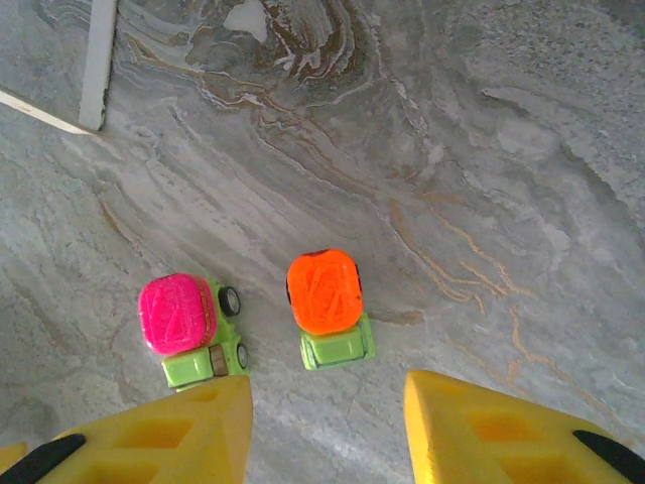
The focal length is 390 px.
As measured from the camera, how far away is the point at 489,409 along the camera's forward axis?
0.071 m

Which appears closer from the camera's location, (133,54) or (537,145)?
(537,145)

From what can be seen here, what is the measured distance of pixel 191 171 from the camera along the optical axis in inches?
7.09

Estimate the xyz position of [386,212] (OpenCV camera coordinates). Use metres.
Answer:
(0.027, -0.013, 0.170)

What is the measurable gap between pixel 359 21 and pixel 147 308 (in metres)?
0.149

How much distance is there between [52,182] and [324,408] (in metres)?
0.167

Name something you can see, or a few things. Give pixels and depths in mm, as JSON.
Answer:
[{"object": "magenta-topped truck", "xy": [192, 327], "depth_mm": 144}, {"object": "orange-topped truck", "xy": [328, 308], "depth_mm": 136}]

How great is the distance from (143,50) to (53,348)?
148mm

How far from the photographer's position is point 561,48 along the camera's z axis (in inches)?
6.40

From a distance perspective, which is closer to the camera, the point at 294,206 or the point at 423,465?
the point at 423,465

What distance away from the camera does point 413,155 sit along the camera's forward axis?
0.554 feet

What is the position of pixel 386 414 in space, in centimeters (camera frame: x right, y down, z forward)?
(2.7, 7.4, 16.8)

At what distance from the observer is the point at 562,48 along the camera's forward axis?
0.533ft

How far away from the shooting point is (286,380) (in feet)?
0.568

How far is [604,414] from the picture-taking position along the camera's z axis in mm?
158

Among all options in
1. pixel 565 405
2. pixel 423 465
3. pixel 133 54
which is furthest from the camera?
pixel 133 54

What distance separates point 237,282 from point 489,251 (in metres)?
0.110

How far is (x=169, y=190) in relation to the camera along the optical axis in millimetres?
181
